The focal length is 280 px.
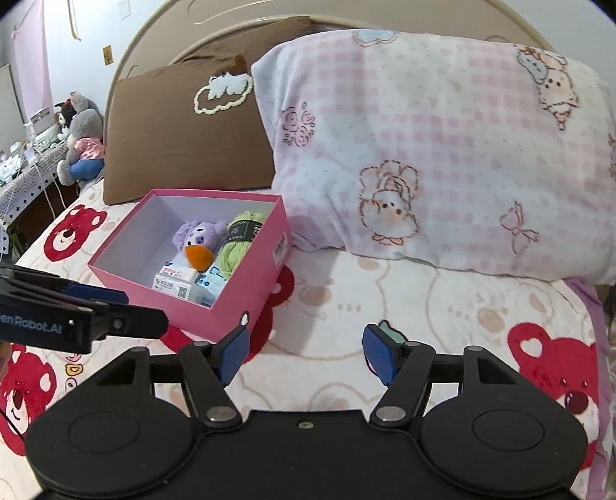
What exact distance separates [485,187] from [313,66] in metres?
0.317

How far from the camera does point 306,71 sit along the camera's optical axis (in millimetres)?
373

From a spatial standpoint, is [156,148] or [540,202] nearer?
[540,202]

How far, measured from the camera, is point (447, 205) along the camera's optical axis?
14.85 inches

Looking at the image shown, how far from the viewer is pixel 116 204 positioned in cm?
67.8

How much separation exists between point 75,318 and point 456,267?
45.4 centimetres

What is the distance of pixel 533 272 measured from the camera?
0.352 metres

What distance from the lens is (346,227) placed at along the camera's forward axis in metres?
0.436

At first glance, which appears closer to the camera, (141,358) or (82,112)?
(141,358)

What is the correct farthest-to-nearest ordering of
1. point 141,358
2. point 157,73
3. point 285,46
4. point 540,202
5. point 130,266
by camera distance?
1. point 157,73
2. point 130,266
3. point 285,46
4. point 540,202
5. point 141,358

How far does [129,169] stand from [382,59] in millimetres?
636

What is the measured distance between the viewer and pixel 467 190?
0.358 m

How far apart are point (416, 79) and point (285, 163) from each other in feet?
0.836

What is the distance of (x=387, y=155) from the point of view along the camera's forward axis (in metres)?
0.395

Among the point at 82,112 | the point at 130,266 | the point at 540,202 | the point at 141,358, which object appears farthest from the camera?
the point at 82,112

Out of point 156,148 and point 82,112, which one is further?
point 82,112

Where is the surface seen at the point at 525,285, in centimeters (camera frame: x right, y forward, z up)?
(35.4, 36.2, -3.0)

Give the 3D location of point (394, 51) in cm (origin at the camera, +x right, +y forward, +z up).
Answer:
(13.4, 32.8, 32.6)

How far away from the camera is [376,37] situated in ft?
1.101

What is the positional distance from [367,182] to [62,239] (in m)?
0.811

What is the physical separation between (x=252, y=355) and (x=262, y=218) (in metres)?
0.199

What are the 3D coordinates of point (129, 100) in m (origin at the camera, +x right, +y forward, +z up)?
(-0.492, 0.587, 0.463)

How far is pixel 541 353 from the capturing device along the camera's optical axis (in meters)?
0.286
